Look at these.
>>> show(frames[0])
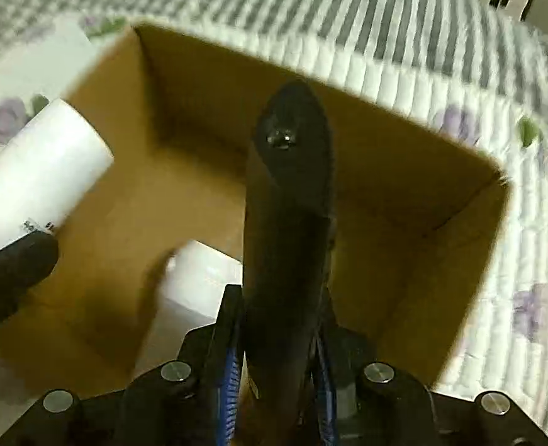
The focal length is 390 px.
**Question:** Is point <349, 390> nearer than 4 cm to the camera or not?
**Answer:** no

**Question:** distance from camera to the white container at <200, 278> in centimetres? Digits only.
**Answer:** 21.8

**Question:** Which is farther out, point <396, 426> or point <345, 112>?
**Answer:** point <345, 112>

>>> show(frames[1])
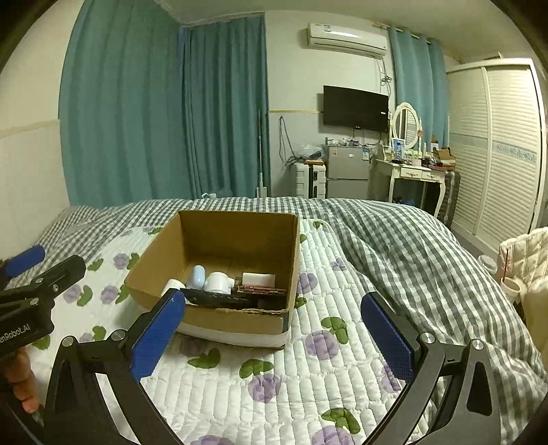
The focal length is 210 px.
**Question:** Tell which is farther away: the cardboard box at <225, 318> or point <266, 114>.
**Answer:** point <266, 114>

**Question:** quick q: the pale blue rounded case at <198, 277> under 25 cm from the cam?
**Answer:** no

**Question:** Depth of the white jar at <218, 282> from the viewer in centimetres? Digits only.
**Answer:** 31.6

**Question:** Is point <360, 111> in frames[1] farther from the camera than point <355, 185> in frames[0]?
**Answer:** yes

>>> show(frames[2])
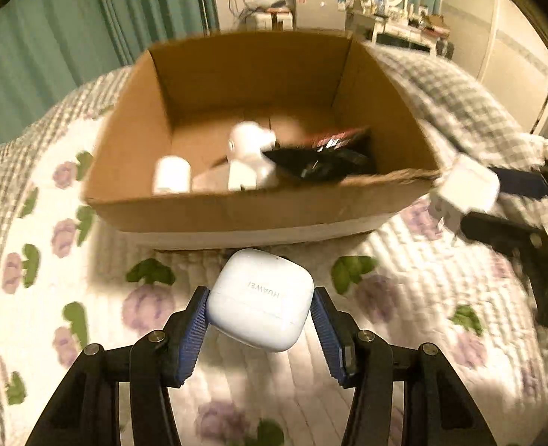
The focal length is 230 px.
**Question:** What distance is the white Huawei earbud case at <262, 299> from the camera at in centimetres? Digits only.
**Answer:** 9.5

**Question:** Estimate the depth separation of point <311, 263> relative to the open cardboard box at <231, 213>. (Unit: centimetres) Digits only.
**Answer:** 7.2

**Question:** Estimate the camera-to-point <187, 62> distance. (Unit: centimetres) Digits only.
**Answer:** 18.9

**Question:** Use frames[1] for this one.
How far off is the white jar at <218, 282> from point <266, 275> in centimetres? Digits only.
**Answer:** 7.7

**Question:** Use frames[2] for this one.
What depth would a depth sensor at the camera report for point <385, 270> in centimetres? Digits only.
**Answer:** 18.4

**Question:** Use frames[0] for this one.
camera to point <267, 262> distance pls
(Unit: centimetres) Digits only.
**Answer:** 7.7

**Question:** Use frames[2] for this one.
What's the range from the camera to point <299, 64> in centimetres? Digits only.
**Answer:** 21.4

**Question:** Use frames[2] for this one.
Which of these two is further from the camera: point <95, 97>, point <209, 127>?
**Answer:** point <95, 97>

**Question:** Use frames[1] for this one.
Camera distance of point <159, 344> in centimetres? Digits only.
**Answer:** 7.0

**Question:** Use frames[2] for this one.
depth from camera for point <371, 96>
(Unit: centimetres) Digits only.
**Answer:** 18.2

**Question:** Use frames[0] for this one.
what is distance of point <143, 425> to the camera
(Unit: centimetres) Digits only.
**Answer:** 6.5

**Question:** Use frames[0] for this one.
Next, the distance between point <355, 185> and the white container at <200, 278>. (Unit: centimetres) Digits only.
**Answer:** 11.0

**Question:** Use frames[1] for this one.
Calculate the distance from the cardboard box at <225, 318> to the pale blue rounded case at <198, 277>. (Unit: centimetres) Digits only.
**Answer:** 13.5

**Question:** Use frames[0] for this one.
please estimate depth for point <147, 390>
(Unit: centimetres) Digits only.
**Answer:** 7.6

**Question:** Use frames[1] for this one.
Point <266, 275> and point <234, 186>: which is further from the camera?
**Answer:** point <234, 186>

